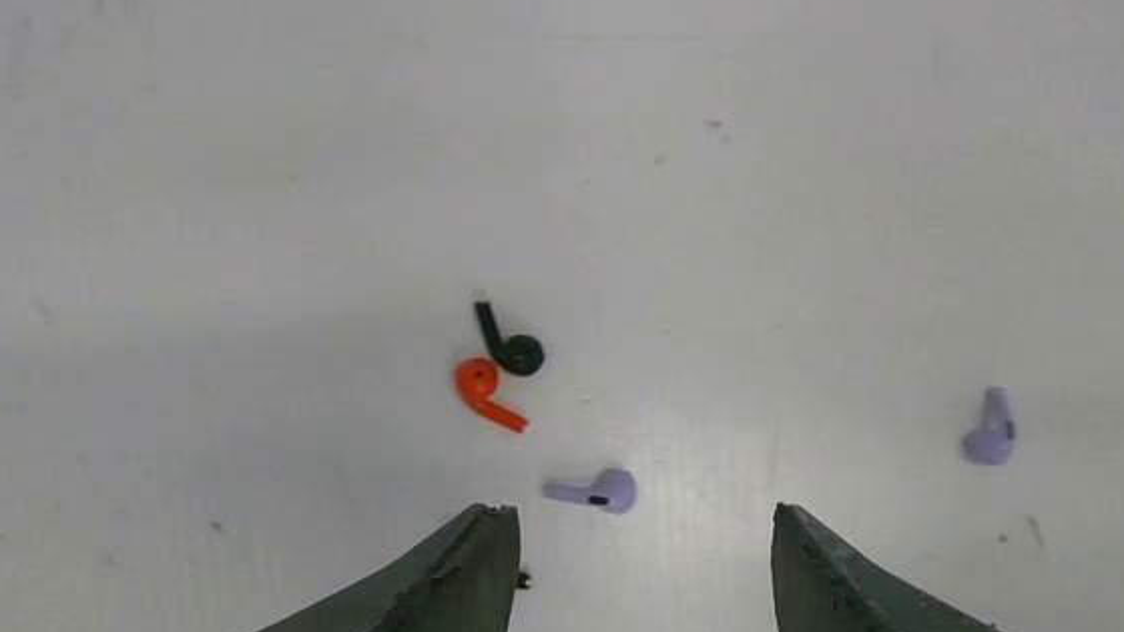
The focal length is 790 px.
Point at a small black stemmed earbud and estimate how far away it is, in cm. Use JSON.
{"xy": [520, 356], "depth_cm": 28.3}
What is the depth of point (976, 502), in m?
0.33
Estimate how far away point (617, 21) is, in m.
0.30
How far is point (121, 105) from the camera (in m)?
0.27
